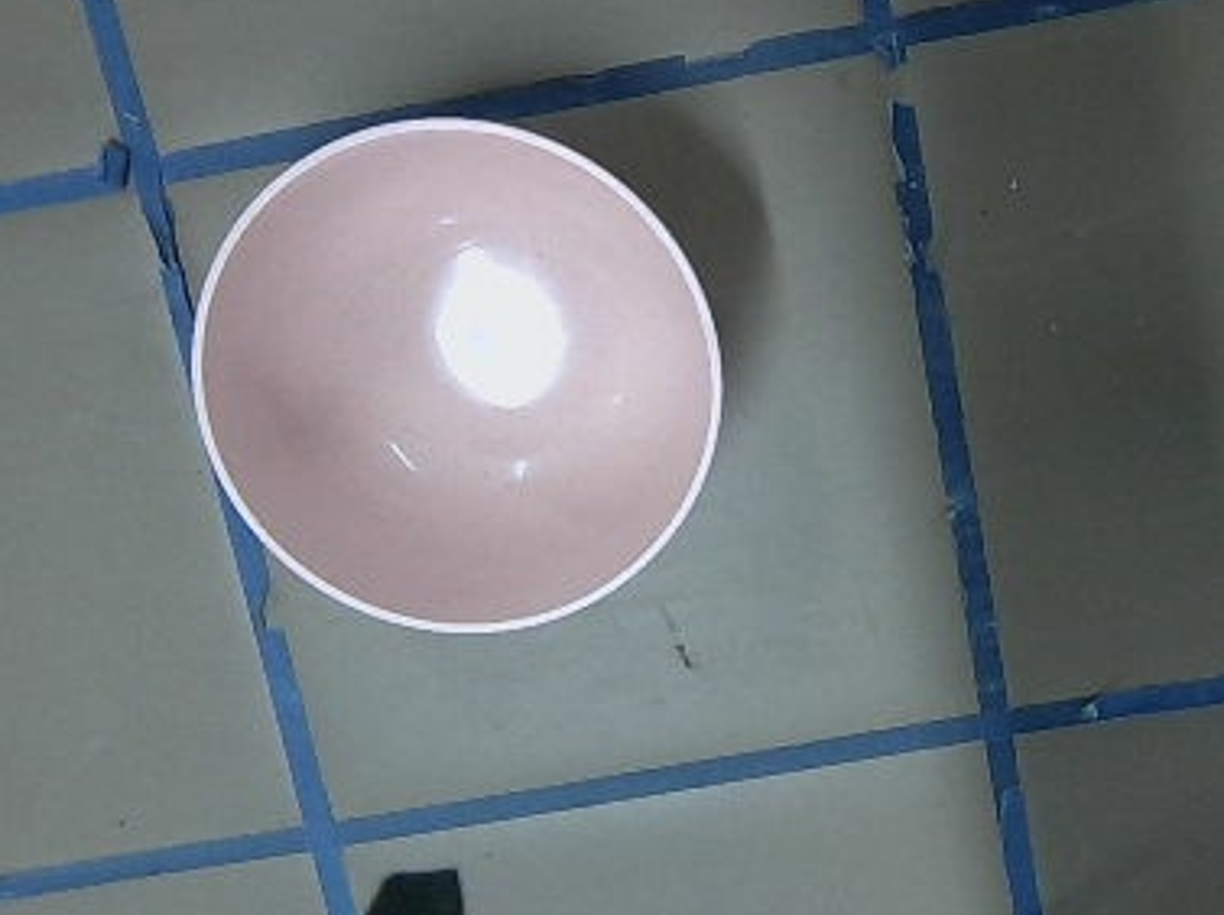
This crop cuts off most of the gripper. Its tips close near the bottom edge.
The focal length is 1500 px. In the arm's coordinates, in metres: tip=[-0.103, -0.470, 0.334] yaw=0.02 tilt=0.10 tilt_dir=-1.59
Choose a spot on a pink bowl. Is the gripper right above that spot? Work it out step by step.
Pink bowl: pixel (456, 348)
Where the gripper would land: (819, 335)
Gap right in the picture: about -0.117 m
Gap up in the picture: about -0.002 m
Picture right, in the arm's axes = (cos(yaw), sin(yaw)) = (cos(0.02), sin(0.02)) = (1.000, 0.020)
Picture up, in the arm's axes = (-sin(yaw), cos(yaw)) = (-0.020, 1.000)
Move = gap right * picture right + gap up * picture up = -0.117 * (1.000, 0.020) + (-0.002) * (-0.020, 1.000) = (-0.117, -0.004) m
New position = tip + move = (-0.103, -0.470) + (-0.117, -0.004) = (-0.220, -0.474) m
Length of the move = sqrt((-0.117)^2 + (-0.004)^2) = 0.117 m
Lined up (within 0.02 m)? 0.117 >= 0.02, so no
